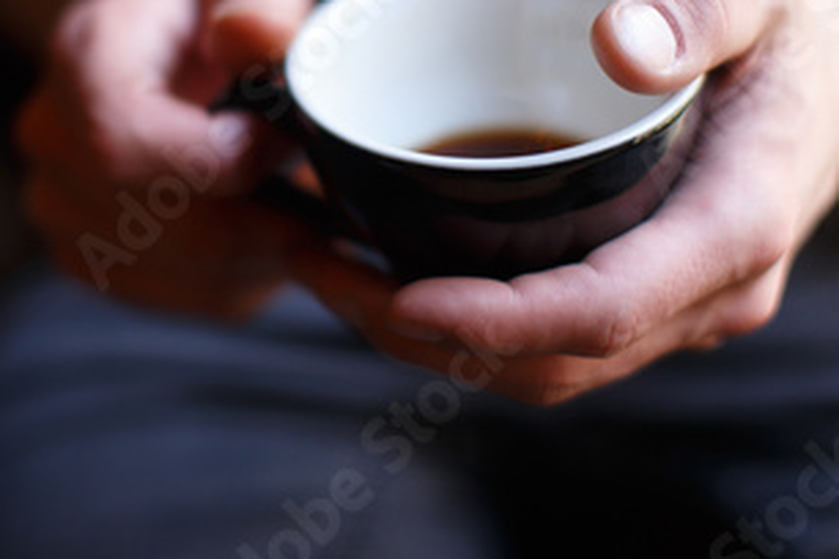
1. camera to the ceramic cup at (475, 83) distance pls
(1) 41.9 cm
(2) 22.0 cm
(3) 6.1 cm
(4) 11.6 cm
(1) 41.9 cm
2. From where the camera stands, is the surface at (563, 311) or the surface at (102, 247) closer?
(1) the surface at (102, 247)
(2) the surface at (563, 311)
(2) the surface at (563, 311)
3. What is the true 3D distance from the ceramic cup at (475, 83) to the surface at (217, 335)?
(1) 16.0 cm
(2) 10.1 cm
(3) 6.4 cm
(2) 10.1 cm
4. What is the direct line distance between the surface at (563, 311) and the surface at (459, 456)?
(1) 9.3 cm
(2) 0.9 cm
(3) 4.3 cm
(4) 2.0 cm
(1) 9.3 cm
5. How far is the surface at (217, 335) from me, looking through this camera?
(1) 87.4 cm
(2) 46.3 cm
(2) 46.3 cm
6. Does the gap between the lens and the surface at (459, 456) exceed 17 cm?
(1) Yes
(2) No
(1) Yes
